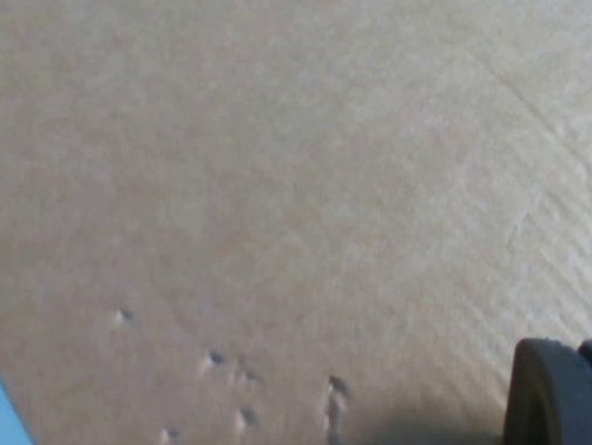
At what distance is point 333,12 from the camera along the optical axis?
6.68 inches

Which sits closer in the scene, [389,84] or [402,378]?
[402,378]

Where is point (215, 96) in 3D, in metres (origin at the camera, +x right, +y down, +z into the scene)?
(-0.017, -0.027, 0.153)

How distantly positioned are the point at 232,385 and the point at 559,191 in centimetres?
8.1

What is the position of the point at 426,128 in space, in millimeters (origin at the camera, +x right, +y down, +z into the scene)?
(28, -21, 157)

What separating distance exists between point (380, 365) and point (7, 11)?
110 mm

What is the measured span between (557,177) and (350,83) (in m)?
0.049

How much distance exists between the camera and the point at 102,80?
0.496 feet

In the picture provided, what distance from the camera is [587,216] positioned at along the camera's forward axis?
151 millimetres

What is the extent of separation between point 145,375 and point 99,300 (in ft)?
0.054

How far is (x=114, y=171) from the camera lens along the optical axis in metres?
0.141

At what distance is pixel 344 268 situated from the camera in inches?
5.36

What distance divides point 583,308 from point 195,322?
0.075 m

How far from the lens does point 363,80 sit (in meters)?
0.161

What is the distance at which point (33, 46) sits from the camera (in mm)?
154

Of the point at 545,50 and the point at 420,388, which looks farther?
the point at 545,50

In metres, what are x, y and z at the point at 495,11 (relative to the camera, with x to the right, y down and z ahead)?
(0.049, -0.051, 0.177)

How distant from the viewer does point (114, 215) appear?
0.136 meters

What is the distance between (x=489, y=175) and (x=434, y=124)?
1.6 centimetres

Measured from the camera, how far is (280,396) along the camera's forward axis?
122 millimetres
